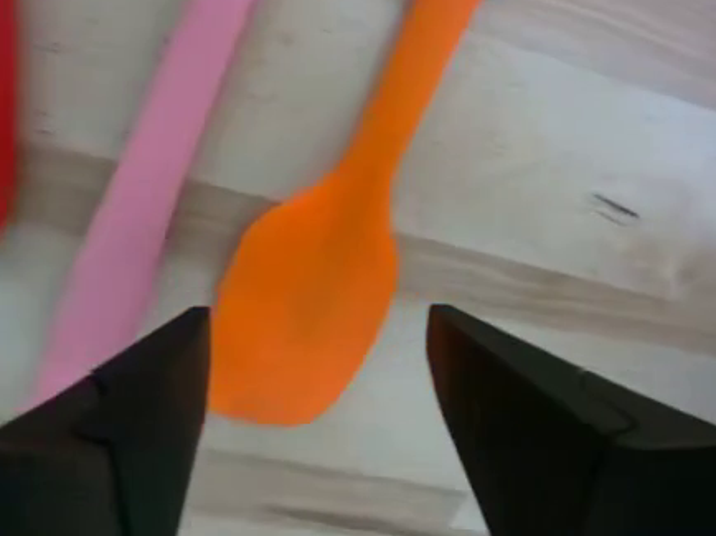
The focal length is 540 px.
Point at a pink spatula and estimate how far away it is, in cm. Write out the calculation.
Location: (152, 197)
Edge pixels: (117, 165), (180, 188)
Size in pixels = √((180 - 117)² + (188 - 165)²) = 67 px
Physical size ≈ 1.4 cm
Distance from the camera = focal length · physical size / size in pixels = 540 · 1.4 / 67 = 11.3 cm
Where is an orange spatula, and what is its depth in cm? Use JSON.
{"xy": [324, 286], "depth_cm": 12.1}
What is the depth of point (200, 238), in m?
0.117
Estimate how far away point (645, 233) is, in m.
0.123
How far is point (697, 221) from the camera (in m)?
0.122
